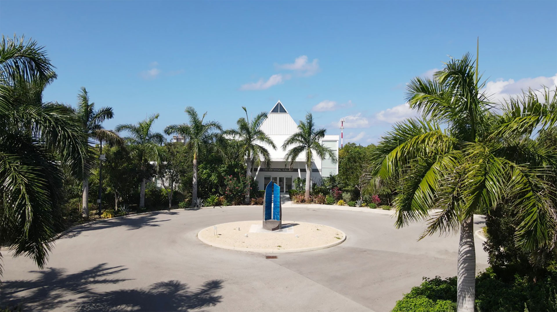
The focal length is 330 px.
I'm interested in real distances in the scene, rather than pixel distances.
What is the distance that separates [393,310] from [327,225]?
1225 cm

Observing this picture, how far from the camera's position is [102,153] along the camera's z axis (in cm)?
2053

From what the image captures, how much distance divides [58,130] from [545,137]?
859 centimetres

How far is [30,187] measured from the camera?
5.16 m

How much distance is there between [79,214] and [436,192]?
20697 mm

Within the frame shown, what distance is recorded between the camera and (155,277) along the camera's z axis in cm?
1028

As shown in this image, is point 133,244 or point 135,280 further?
point 133,244

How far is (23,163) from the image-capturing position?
18.3 ft

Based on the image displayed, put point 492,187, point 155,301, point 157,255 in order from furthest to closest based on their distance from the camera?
point 157,255, point 155,301, point 492,187

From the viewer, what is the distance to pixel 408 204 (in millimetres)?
5633

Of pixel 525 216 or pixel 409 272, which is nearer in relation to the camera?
pixel 525 216

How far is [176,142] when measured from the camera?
90.9 feet

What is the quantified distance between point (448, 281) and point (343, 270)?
11.0ft

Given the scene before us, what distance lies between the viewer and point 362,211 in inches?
984

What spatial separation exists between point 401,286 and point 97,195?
67.1 feet

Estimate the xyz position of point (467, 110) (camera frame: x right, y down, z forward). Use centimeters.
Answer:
(340, -83, 601)

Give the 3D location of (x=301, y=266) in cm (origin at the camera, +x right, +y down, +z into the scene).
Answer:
(80, 378, 1147)

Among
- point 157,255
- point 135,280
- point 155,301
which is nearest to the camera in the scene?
point 155,301

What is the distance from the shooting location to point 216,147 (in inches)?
995

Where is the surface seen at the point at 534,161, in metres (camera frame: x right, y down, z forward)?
(4.24, 0.10, 5.55)

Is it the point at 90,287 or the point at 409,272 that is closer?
the point at 90,287

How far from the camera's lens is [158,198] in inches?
1026

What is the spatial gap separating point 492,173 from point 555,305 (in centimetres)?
396
